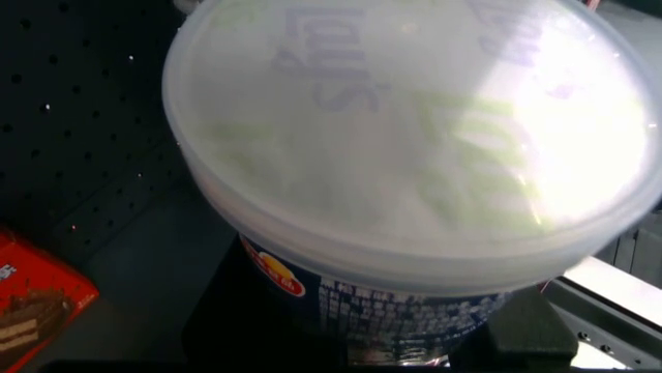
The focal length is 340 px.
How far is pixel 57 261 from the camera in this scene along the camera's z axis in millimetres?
269

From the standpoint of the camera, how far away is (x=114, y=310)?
0.286 metres
